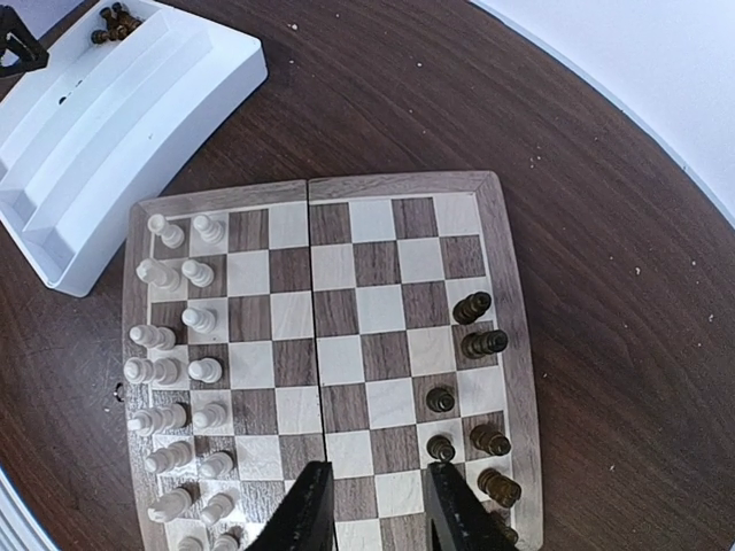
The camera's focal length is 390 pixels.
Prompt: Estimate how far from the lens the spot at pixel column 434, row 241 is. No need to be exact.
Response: 27 cm.

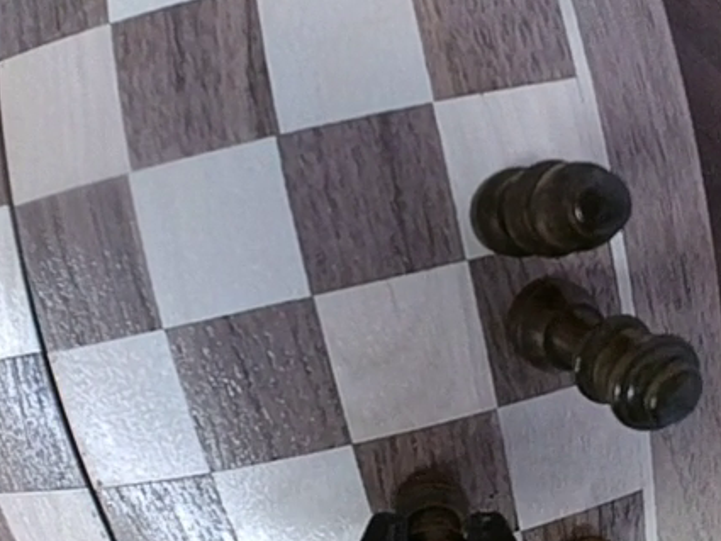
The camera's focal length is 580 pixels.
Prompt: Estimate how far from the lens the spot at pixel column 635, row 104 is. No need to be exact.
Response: 10 cm.

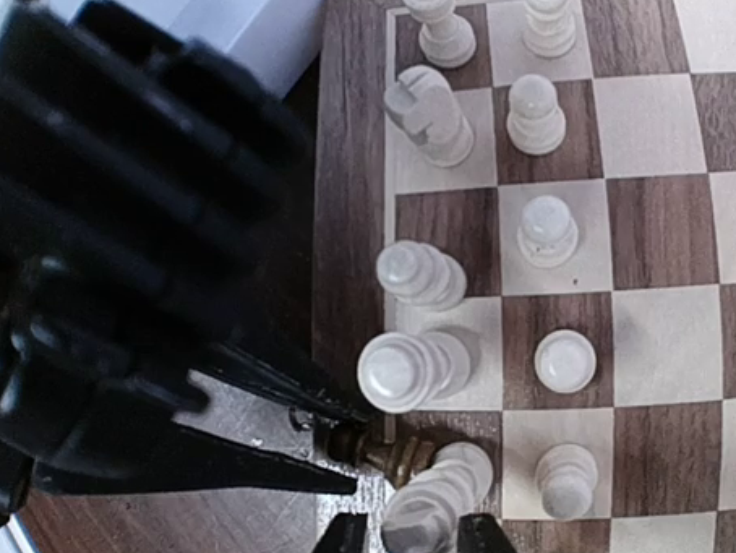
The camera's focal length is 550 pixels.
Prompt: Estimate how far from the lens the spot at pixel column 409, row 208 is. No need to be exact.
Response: 16 cm.

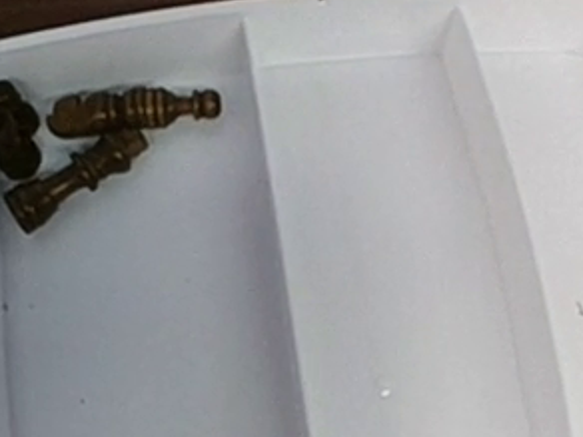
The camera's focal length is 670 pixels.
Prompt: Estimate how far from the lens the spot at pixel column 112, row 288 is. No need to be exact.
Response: 23 cm.

